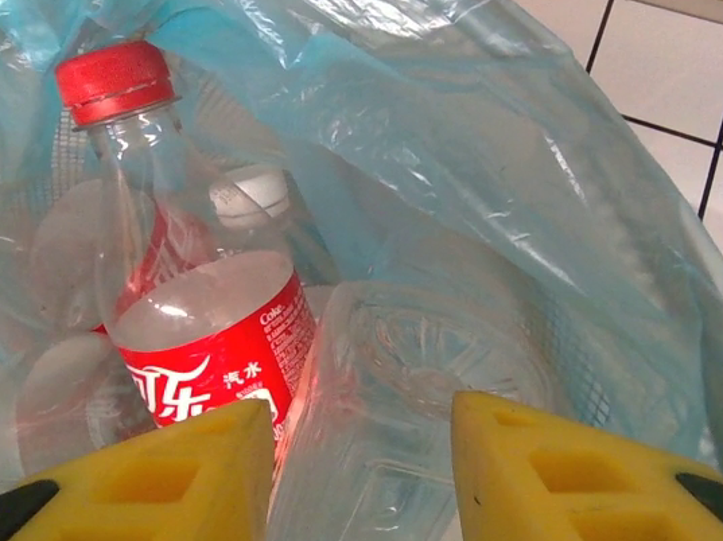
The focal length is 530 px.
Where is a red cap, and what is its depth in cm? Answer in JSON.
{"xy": [113, 81], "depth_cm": 14.0}
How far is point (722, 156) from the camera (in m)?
0.368
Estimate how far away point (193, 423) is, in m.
0.079
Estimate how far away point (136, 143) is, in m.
0.149
